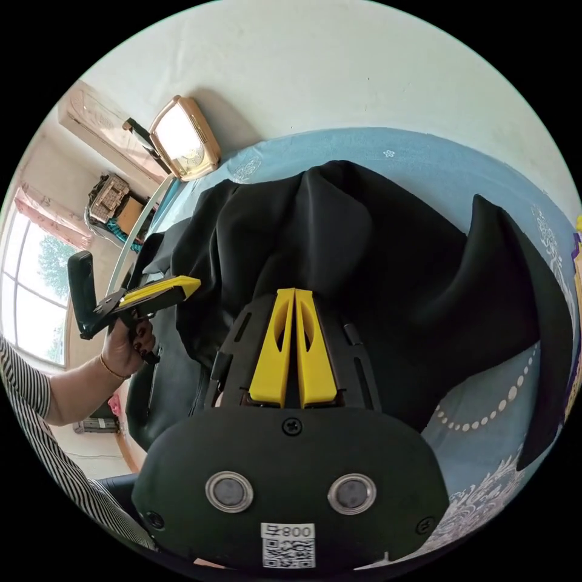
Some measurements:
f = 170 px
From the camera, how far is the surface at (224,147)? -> 0.43 m
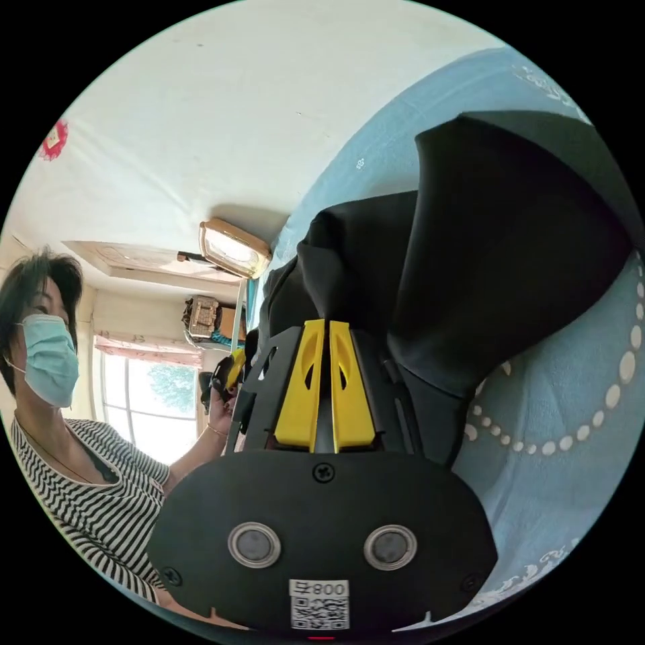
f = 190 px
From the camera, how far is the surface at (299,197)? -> 0.47 m
